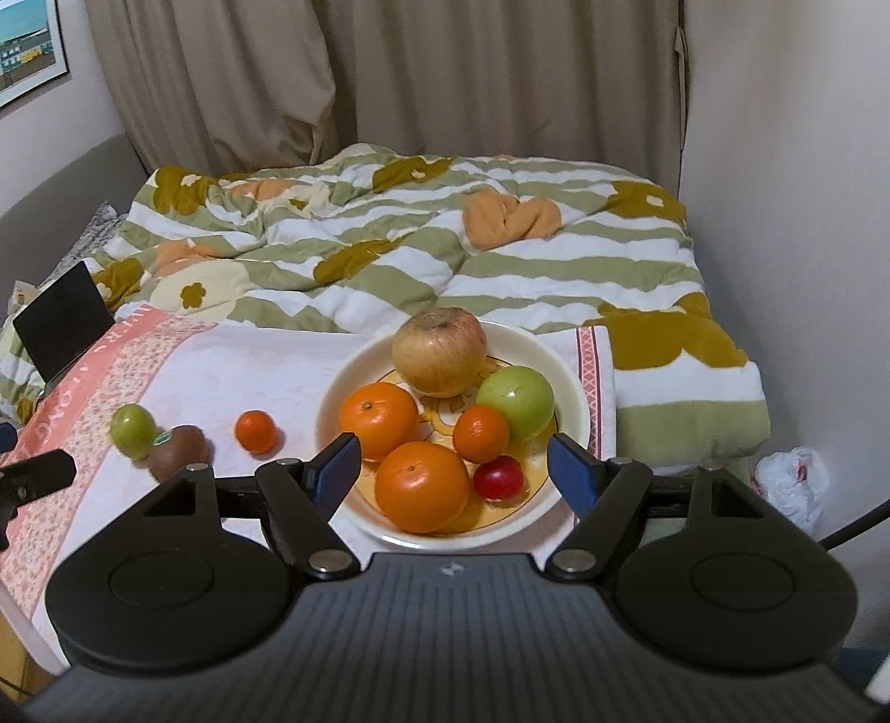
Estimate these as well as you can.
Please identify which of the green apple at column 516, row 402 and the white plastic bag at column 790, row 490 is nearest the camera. green apple
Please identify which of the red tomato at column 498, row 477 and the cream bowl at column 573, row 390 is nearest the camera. red tomato
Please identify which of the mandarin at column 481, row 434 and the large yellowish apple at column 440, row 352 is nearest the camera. mandarin
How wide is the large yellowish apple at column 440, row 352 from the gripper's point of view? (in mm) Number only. 72
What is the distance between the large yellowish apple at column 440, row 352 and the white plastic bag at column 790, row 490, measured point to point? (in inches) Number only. 23.9
